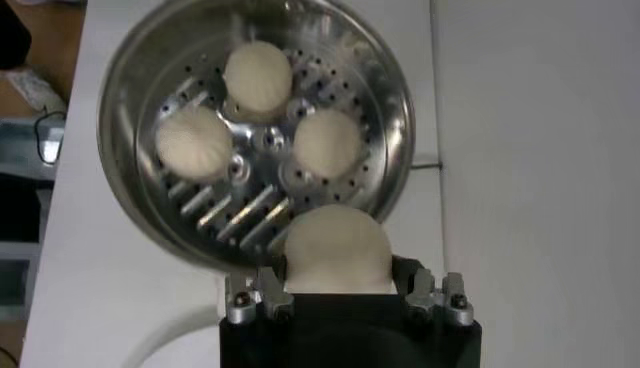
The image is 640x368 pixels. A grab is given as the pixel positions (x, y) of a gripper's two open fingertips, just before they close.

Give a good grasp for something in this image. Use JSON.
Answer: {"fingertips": [[291, 127], [361, 164]]}

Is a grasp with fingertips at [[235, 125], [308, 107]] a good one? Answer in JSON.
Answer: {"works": false, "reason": "misses"}

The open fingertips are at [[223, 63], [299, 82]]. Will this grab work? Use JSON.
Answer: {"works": true}

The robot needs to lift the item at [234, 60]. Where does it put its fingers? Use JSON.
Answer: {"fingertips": [[218, 83], [298, 80]]}

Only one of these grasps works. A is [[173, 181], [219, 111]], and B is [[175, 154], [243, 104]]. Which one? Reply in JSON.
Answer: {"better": "A", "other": "finger_hits_object"}

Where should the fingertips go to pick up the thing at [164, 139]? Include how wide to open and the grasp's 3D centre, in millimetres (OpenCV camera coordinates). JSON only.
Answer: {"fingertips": [[160, 171], [233, 122]], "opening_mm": 90, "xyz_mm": [-133, -41, 345]}

